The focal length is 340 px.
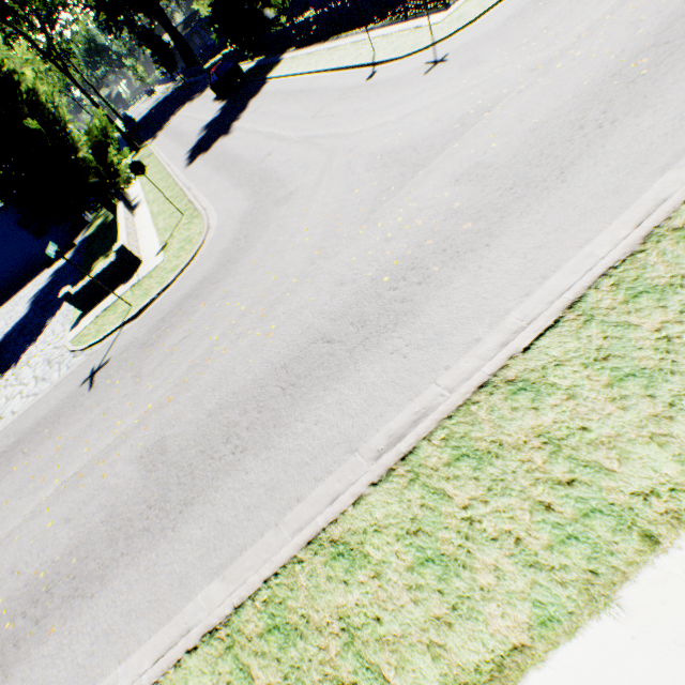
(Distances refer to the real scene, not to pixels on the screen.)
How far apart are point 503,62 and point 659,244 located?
291 inches

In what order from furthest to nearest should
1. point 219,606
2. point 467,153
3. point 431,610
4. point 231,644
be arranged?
point 467,153, point 219,606, point 231,644, point 431,610

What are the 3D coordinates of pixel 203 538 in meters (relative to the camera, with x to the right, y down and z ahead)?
(-1.93, 2.74, 4.77)

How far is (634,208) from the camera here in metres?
4.55

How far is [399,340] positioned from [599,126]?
4970mm

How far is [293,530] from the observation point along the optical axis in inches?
167

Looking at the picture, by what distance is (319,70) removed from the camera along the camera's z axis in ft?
55.5

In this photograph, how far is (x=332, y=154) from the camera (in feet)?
33.8

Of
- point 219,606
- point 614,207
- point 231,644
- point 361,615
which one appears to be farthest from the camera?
point 614,207

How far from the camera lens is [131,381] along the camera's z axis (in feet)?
27.0

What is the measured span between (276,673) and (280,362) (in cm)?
401

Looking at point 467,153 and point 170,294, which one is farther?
point 170,294

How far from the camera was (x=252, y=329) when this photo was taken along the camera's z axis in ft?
23.2

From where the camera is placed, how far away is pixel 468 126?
25.0ft

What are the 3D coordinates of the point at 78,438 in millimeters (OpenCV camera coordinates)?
(-6057, 2199, 7863)

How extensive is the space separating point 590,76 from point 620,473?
7.55 m

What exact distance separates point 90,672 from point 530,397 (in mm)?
6482

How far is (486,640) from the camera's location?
2.80 metres

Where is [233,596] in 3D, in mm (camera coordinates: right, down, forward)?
(-1265, 2960, 3988)

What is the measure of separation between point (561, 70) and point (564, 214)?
4.56 metres

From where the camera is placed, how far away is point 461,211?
6.11 metres

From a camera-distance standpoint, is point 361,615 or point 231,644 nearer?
point 361,615

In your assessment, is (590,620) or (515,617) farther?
(515,617)
